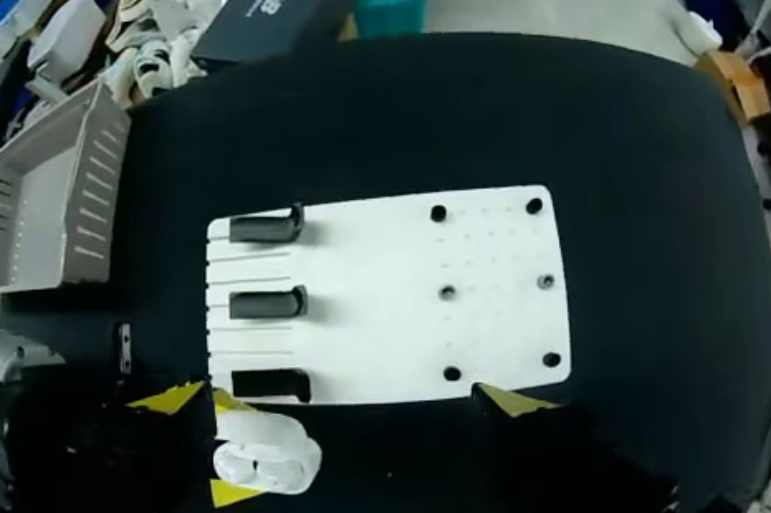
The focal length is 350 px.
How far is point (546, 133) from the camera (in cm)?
26.4
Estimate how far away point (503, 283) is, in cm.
24.5
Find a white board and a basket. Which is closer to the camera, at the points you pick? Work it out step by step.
White board: pixel (378, 340), depth ≈ 25.7 cm
Basket: pixel (47, 201), depth ≈ 38.8 cm
Comparison: 25.7 < 38.8
Closer to the camera: white board
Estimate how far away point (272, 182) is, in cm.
30.5
